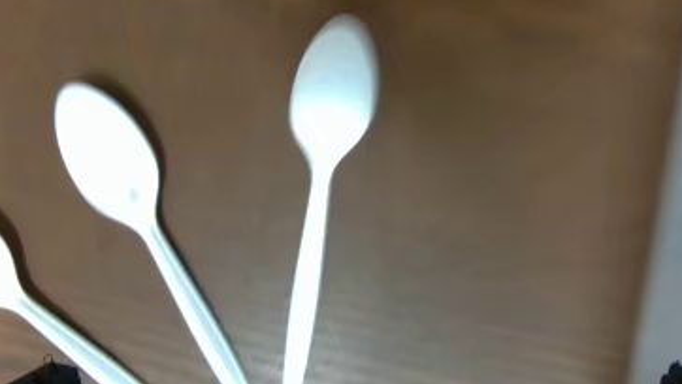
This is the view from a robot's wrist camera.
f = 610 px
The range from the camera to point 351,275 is 28.3 centimeters.
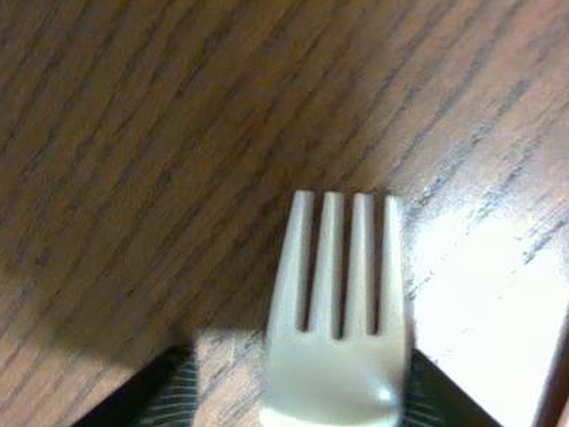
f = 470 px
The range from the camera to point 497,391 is 9.7 centimeters.
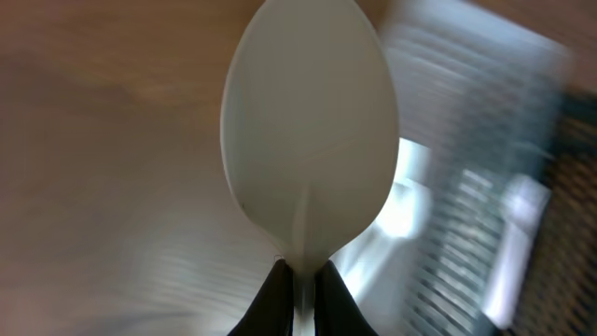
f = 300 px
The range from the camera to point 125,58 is 26.4 centimeters.
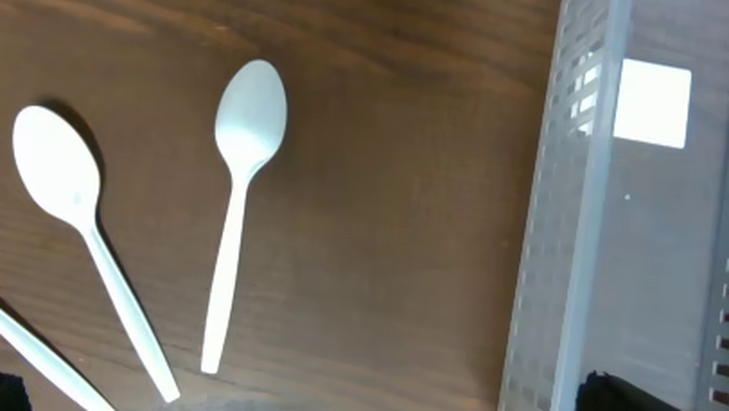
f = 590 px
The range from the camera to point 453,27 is 33.3 centimeters.
